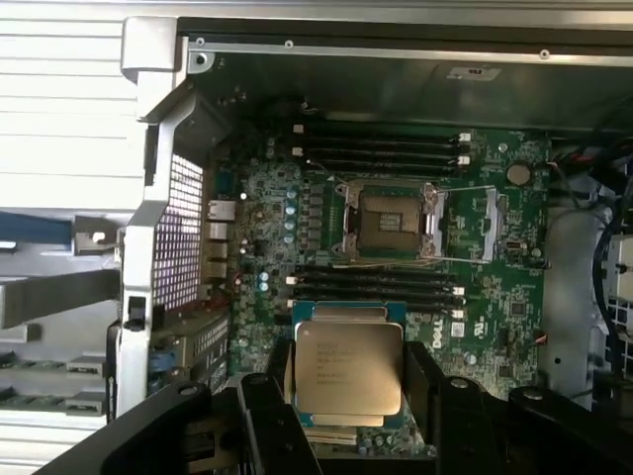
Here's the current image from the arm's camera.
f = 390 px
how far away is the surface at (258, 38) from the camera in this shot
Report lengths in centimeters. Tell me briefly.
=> The surface at (258, 38) is at a depth of 21.6 cm.
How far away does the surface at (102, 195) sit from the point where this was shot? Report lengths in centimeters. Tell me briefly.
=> From the viewpoint of this photo, the surface at (102, 195) is 39.6 cm away.
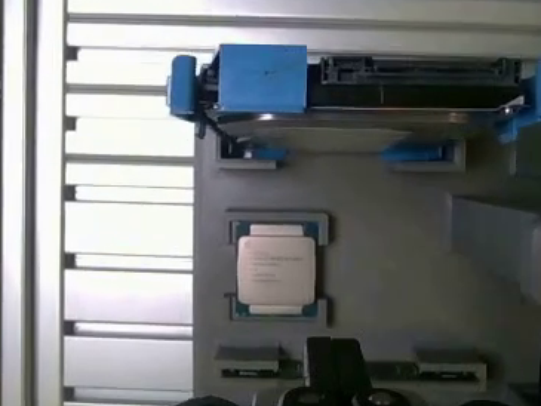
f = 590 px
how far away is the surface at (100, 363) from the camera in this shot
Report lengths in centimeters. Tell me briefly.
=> The surface at (100, 363) is at a depth of 34.5 cm.
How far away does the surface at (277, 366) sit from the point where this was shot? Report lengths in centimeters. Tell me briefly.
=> From the viewpoint of this photo, the surface at (277, 366) is 31.0 cm away.
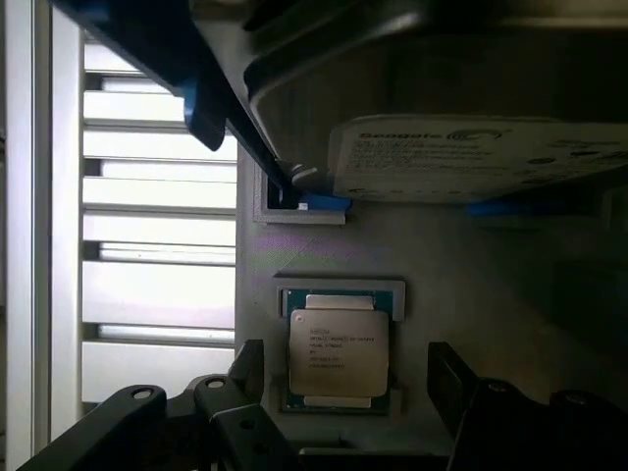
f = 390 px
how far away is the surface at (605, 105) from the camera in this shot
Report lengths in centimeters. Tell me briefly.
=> The surface at (605, 105) is at a depth of 4.7 cm.
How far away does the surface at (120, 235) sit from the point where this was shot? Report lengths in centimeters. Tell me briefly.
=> From the viewpoint of this photo, the surface at (120, 235) is 18.5 cm away.
